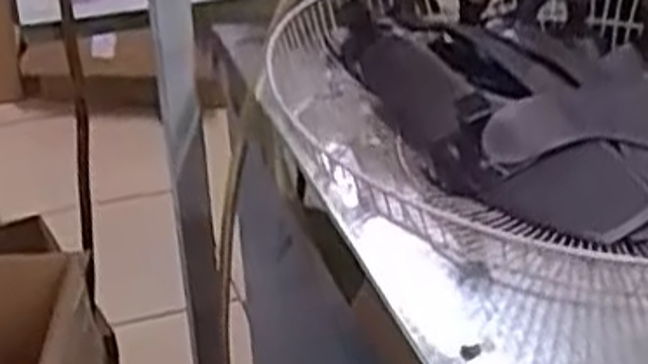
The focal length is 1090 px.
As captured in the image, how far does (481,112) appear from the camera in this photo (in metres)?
0.643

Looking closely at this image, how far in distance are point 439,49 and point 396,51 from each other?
3.3cm

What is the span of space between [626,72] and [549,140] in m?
0.146

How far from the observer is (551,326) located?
588 millimetres

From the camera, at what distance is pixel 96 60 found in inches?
78.50

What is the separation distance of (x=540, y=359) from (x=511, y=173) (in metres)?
0.148

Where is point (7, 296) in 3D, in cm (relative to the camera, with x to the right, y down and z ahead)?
(-24.3, 8.8, 82.9)

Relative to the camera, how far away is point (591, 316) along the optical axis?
0.595 metres

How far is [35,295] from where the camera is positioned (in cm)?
82.9

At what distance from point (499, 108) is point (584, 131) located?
5.5 cm

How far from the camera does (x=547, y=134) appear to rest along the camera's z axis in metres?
0.684

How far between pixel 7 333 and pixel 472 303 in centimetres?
42.4

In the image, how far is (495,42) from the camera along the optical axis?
0.775 meters

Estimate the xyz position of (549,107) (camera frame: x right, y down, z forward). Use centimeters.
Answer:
(14.2, -4.7, 68.9)

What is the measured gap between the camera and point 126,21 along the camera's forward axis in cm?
86.2

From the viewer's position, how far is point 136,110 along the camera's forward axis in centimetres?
206.5

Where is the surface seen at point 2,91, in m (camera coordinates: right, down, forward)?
(-0.609, -0.170, 2.079)
